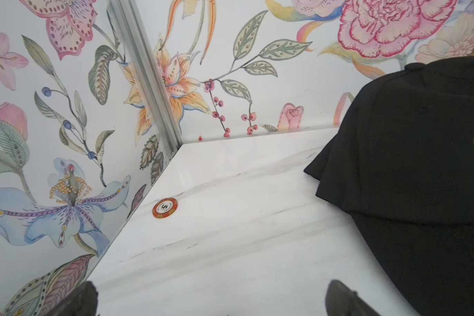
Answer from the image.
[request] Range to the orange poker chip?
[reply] Around 35.1 cm
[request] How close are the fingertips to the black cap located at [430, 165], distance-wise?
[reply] Around 20.3 cm
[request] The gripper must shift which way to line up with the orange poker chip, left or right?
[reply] Left
